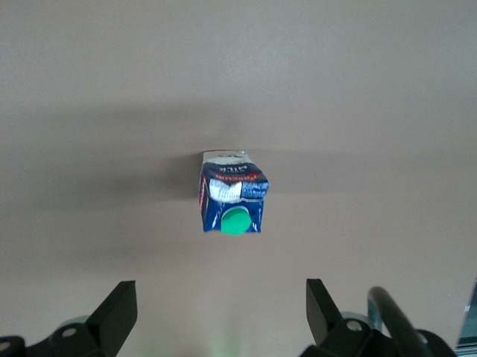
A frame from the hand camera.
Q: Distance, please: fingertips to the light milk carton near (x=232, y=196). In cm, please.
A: My estimate: 14.9 centimeters.
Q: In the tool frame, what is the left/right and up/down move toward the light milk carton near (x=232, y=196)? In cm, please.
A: It's 0.4 centimeters to the right and 2.5 centimeters up in the gripper's frame.
